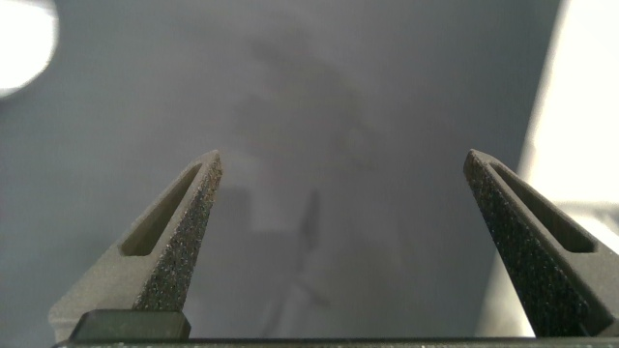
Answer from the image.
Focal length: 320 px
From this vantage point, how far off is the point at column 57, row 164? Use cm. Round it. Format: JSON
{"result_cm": 27}

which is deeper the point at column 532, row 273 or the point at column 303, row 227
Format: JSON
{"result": "point at column 303, row 227"}

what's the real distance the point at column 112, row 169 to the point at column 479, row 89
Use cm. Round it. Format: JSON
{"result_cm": 42}

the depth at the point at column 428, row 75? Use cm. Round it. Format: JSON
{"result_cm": 37}

